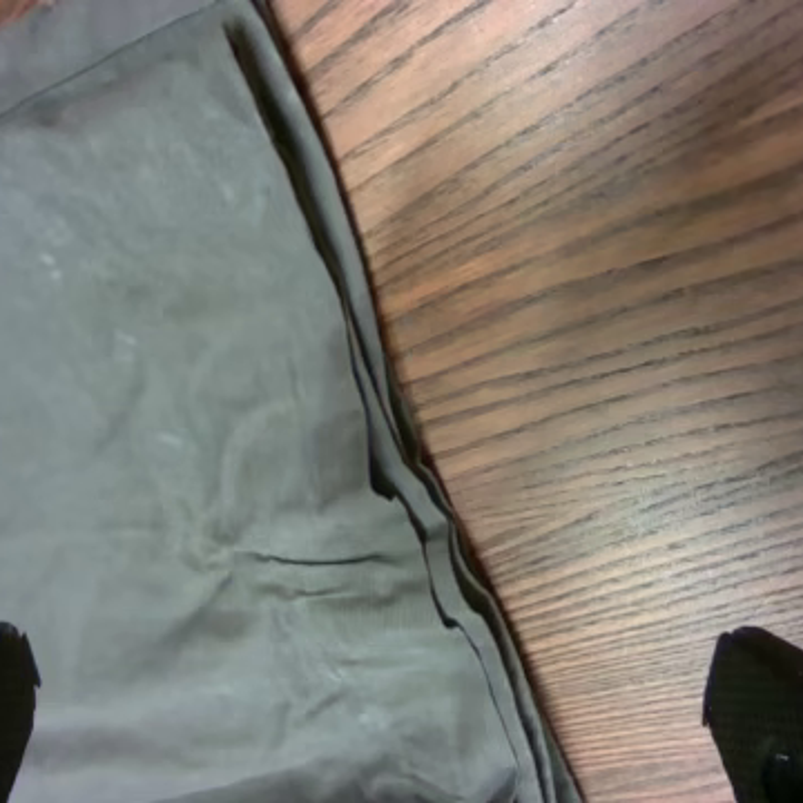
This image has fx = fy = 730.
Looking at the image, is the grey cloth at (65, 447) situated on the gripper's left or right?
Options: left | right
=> left
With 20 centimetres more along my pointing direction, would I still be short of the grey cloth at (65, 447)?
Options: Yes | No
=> No
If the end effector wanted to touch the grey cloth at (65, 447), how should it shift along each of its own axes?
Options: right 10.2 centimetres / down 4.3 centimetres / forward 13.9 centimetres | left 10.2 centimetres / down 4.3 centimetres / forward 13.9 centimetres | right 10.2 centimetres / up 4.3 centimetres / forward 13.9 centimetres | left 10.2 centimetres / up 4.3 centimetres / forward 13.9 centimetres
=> left 10.2 centimetres / down 4.3 centimetres / forward 13.9 centimetres
